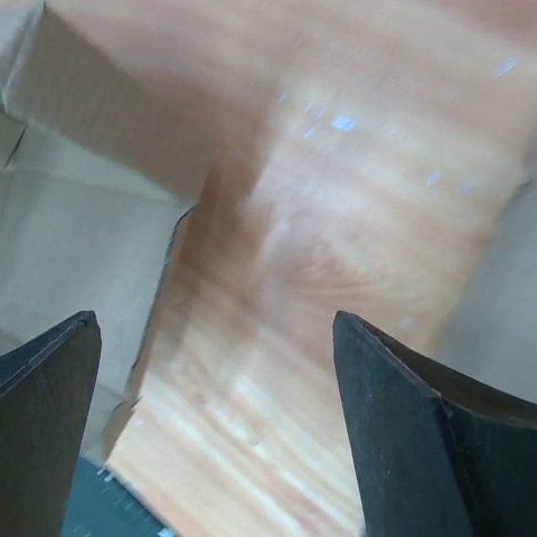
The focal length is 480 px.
[request] What's the sideways correction so the jaws line up with the small brown cardboard box at <86, 195>?
[reply] 5.4 centimeters left
[request] Distance of the small brown cardboard box at <86, 195> from the lens?
[reply] 22.3 centimeters
